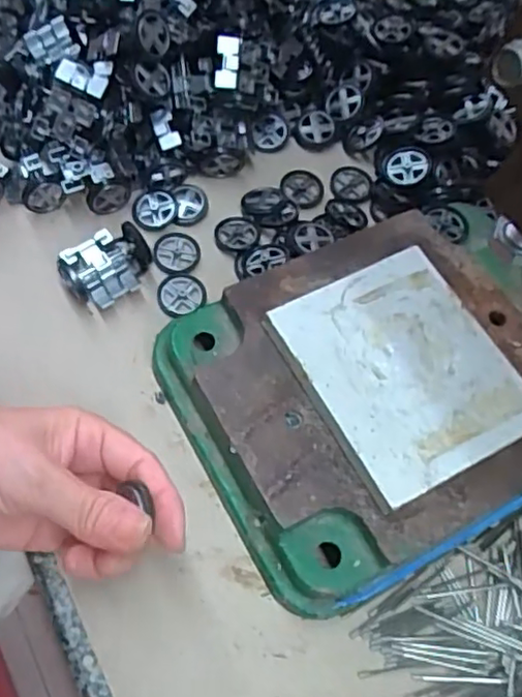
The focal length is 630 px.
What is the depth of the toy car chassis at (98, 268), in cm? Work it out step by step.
Opposite edges: (66, 291), (148, 246)
Real size ~ 5.3 cm
Size in pixels = sqrt((148 - 66)**2 + (291 - 246)**2) = 94 px
Distance from the camera = focal length * real size / size in pixels = 630 * 5.3 / 94 = 35.5 cm
